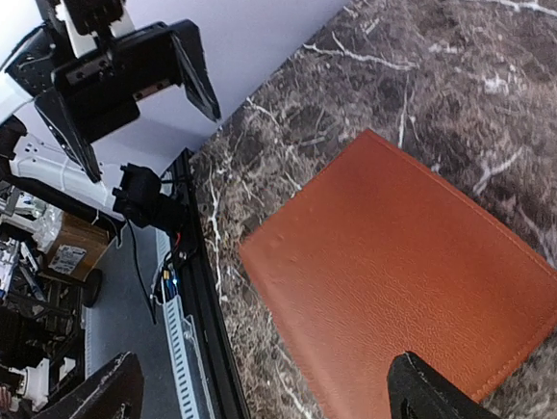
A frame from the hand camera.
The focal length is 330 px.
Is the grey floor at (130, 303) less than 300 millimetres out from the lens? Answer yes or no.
no

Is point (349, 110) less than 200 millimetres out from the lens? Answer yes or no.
no

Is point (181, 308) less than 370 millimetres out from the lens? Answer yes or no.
no

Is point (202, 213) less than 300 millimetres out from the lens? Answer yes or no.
no

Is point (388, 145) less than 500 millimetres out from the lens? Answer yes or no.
yes

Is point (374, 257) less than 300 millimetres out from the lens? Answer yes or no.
yes

